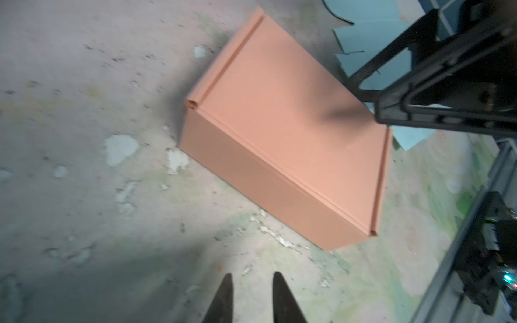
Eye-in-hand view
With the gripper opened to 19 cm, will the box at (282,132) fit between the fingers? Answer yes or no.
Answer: Yes
